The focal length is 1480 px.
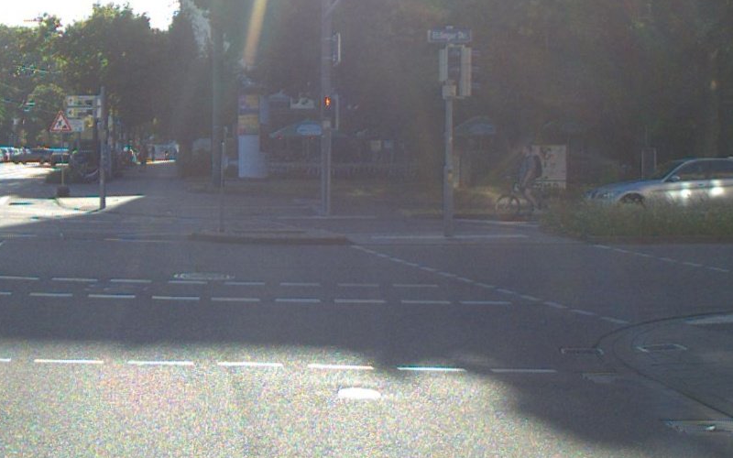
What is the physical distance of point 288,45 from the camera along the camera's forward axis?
4628 cm

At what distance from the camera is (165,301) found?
1580 cm

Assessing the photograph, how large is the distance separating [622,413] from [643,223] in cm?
1583

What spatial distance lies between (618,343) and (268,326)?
314 cm

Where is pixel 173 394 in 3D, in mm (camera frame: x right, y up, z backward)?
(-1284, -1052, -9847)

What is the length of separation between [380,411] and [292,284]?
8597 mm

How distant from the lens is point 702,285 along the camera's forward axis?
18763 mm

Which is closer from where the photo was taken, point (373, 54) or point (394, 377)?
point (394, 377)

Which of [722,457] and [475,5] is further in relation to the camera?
[475,5]

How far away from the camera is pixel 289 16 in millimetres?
49310

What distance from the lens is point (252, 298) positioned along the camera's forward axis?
16.4m

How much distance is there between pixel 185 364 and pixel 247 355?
2.34 ft

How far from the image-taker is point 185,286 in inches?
693

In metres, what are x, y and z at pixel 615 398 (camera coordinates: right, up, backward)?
(1.69, -1.10, -10.43)

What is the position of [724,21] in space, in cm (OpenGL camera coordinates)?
(1044, 581, -4444)

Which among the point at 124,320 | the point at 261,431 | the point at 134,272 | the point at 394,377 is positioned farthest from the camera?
the point at 134,272

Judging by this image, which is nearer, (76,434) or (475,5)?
(76,434)

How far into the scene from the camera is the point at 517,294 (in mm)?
17471

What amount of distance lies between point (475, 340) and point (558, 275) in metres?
6.48

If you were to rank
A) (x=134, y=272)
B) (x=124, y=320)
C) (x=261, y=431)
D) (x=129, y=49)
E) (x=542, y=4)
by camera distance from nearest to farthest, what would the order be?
1. (x=261, y=431)
2. (x=124, y=320)
3. (x=134, y=272)
4. (x=542, y=4)
5. (x=129, y=49)

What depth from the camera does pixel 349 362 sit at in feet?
38.1

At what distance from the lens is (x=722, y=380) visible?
11.1m

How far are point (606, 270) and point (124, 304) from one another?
24.5ft
